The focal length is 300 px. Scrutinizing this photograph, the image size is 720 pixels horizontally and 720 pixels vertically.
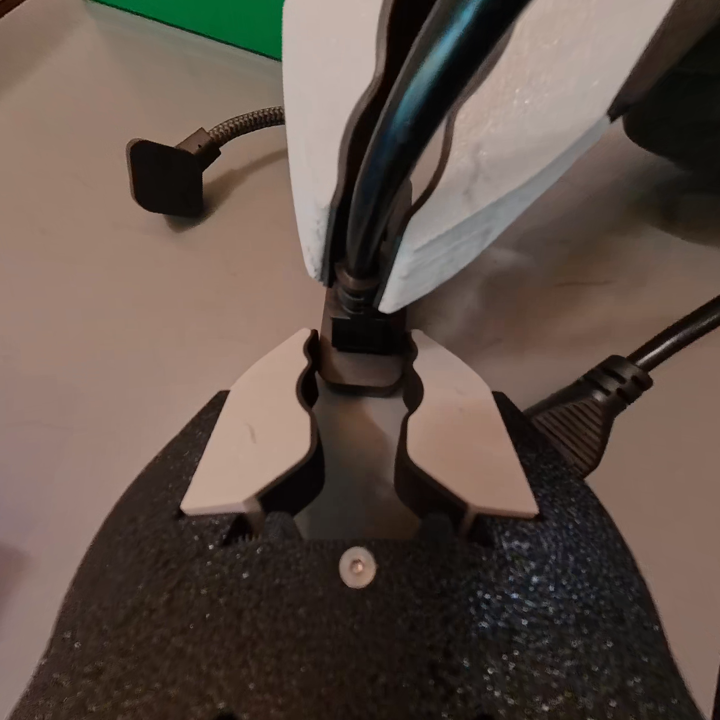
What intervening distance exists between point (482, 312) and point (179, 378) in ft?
0.534

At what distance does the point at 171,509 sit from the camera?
0.200 ft

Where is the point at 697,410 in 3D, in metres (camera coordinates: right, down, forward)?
(0.162, 0.024, 0.145)

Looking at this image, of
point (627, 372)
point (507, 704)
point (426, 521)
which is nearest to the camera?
point (507, 704)

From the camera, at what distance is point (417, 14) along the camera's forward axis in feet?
0.210

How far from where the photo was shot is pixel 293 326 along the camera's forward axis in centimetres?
16.3

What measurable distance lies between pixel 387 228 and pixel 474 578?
0.068 metres

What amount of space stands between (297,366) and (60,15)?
392 millimetres

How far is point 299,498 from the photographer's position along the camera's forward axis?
72 mm

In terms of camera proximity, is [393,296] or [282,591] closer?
[282,591]

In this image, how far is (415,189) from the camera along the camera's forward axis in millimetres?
178

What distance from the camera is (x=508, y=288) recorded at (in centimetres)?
16.7

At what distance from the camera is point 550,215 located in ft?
0.594

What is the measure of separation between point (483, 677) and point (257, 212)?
21.4 cm

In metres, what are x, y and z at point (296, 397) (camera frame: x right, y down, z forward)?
(-0.019, 0.011, 0.089)

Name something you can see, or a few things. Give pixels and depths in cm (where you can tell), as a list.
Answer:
- braided-cable flat plug (165, 177)
- table (117, 311): 16.8 cm
- black plug (360, 331): 11.5 cm
- slim grey power strip (358, 374): 13.0 cm
- spare ribbed plug (576, 409): 11.1 cm

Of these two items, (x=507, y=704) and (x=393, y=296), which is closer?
(x=507, y=704)

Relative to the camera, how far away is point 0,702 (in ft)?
0.385
